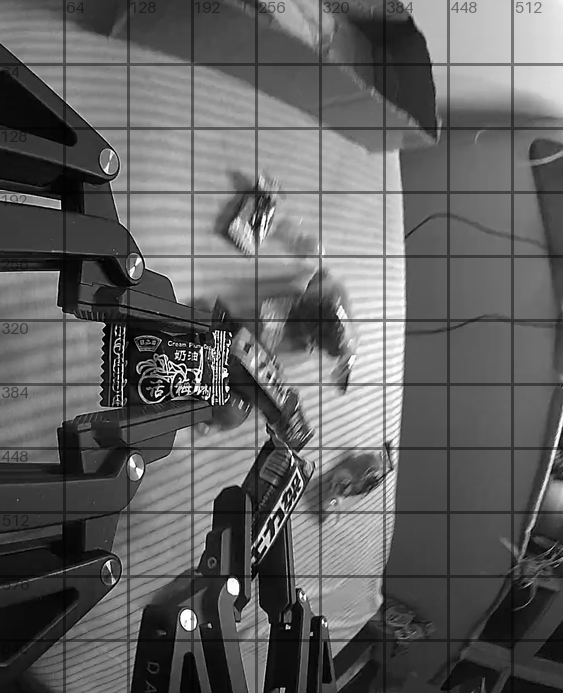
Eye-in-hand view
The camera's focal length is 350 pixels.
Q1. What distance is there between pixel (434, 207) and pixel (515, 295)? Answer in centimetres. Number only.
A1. 21.3

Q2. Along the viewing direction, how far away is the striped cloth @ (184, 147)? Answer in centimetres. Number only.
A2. 16.1

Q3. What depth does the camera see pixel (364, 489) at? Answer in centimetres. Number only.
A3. 28.0

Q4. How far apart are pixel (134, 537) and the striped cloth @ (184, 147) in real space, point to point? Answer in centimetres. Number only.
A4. 21.7

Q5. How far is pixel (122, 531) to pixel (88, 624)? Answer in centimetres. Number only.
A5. 7.6

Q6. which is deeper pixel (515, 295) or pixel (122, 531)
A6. pixel (515, 295)

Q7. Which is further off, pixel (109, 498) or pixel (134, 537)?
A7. pixel (134, 537)

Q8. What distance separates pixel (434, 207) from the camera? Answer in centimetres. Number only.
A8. 55.8

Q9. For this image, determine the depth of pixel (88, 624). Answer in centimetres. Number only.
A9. 13.7

